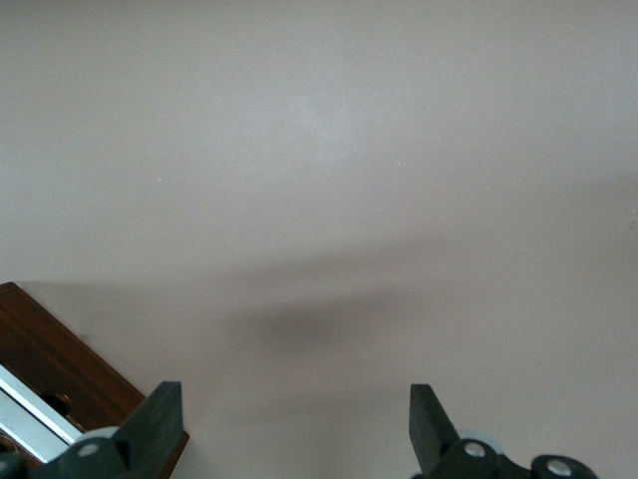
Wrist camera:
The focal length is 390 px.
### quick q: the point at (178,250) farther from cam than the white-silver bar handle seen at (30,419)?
yes

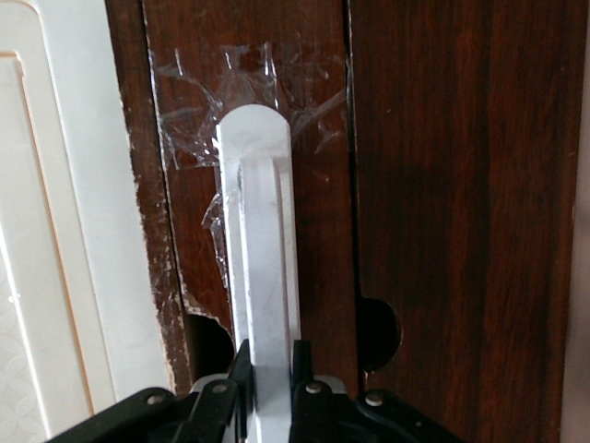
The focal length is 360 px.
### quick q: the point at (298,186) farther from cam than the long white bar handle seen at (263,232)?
yes

